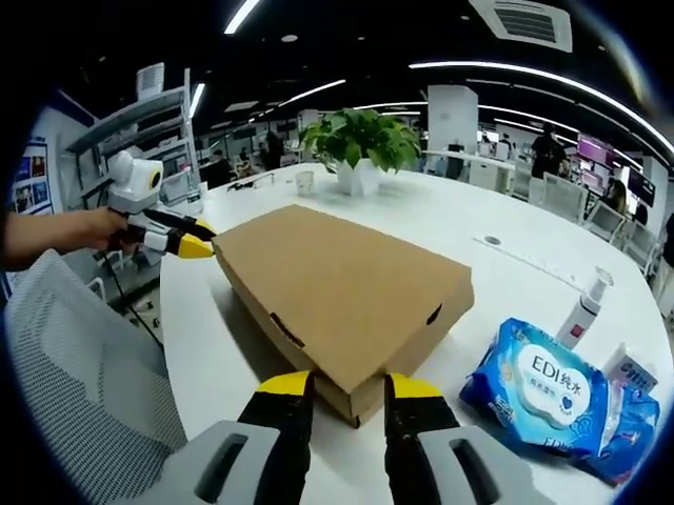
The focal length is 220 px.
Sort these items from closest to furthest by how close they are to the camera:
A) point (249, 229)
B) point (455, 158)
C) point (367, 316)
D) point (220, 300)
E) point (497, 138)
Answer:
point (367, 316), point (249, 229), point (220, 300), point (455, 158), point (497, 138)

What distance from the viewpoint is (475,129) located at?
387.4 centimetres

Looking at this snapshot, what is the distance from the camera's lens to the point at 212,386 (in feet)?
0.595

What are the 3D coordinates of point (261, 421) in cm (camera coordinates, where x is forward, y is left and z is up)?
(6.2, 3.1, -5.4)

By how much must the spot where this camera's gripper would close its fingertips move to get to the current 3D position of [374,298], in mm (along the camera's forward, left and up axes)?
(16, -6, 37)

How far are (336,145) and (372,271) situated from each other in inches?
21.48

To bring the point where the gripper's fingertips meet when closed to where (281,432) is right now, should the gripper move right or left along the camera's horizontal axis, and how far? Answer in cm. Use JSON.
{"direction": "left", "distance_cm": 3.3}

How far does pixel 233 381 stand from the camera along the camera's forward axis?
0.190 m

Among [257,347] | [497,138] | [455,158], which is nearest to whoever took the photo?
[257,347]

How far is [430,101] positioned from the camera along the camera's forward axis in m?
3.986

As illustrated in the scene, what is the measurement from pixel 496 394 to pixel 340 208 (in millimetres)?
561

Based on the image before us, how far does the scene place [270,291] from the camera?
6.20 inches

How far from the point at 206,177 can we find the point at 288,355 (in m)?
2.729

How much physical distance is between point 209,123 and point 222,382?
6.888 m

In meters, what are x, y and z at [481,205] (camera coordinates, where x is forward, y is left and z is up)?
(0.622, -0.447, 0.215)

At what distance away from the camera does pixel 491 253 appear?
1.219ft

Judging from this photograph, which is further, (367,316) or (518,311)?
(518,311)

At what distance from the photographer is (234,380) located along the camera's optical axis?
0.191 m

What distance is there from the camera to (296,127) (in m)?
5.399

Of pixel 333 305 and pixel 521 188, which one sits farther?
pixel 521 188

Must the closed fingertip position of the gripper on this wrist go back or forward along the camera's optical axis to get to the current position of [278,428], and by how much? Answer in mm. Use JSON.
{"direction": "back", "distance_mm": 68}

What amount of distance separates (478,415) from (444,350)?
0.083m

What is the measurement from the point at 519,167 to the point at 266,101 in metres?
5.846

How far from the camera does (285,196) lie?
77.9cm

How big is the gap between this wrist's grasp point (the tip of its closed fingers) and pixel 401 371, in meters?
0.025

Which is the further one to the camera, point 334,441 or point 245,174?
point 245,174

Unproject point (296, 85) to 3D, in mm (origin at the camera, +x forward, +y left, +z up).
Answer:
(3893, 1226, 4462)
